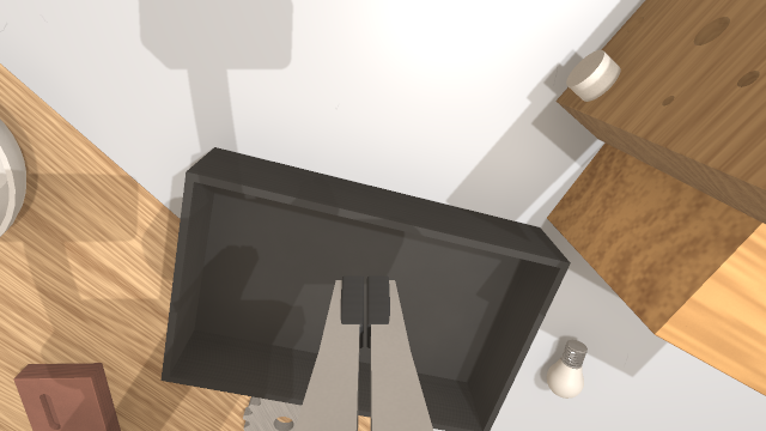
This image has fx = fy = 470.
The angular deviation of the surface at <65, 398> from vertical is 90°.
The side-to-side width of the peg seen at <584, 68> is 0.9 in.
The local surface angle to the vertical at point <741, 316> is 90°.
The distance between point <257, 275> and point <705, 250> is 9.3 in.
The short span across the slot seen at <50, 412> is 0.3 in.
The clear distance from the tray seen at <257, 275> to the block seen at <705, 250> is 0.3 in.
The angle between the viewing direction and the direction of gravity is 23°.
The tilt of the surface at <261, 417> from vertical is 90°.
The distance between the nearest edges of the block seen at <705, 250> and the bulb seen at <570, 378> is 2.3 in.
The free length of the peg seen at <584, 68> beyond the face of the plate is 0.5 in.
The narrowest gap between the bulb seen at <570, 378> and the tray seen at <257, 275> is 1.8 in.
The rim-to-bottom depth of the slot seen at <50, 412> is 0.2 in.
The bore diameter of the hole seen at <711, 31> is 0.5 in.
